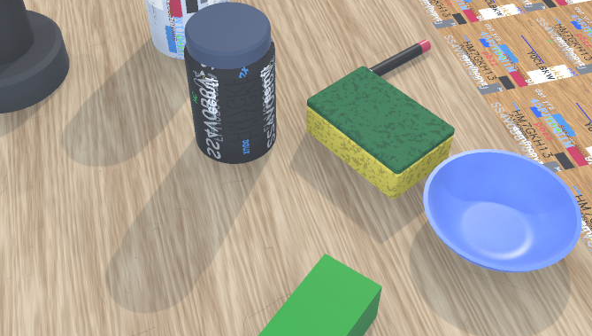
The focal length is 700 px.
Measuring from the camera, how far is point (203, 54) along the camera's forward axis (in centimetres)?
45.6

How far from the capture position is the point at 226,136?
50.5 cm

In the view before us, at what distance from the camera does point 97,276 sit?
0.468 metres

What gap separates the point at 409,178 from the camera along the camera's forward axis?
50.7 centimetres

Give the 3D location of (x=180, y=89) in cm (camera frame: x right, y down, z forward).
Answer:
(-9.9, -6.7, 59.1)

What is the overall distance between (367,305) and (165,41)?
0.308 metres

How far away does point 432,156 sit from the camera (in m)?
0.512

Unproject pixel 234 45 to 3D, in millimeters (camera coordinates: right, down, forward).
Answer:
(-40, -80, 456)

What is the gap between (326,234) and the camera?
0.492 m

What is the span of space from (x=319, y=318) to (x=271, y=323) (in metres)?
0.028

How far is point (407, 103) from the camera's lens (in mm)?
531

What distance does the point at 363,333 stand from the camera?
438 millimetres

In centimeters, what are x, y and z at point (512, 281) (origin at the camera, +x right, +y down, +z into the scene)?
(14.4, 7.5, 46.8)

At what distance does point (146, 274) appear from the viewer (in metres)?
0.469

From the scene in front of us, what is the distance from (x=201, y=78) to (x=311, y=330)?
0.600 ft

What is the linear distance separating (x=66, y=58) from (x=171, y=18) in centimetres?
10.1
